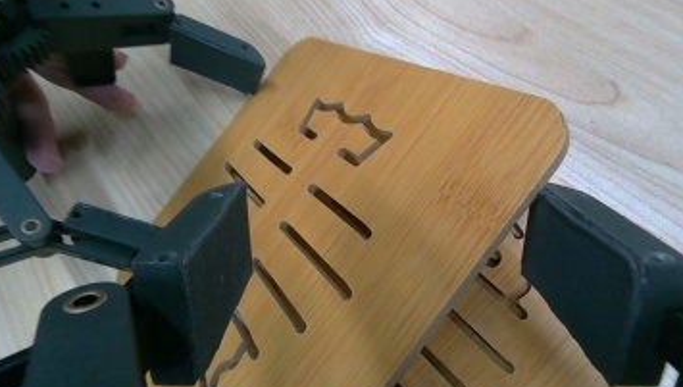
depth from camera for point (666, 12)
Give it in mm. 148
depth from camera for point (251, 378)
Give it in mm. 119
depth from camera for point (458, 237)
Give it in mm. 92
depth from camera for point (174, 335)
Give it in mm. 68
depth from camera for point (362, 203)
Give it in mm. 116
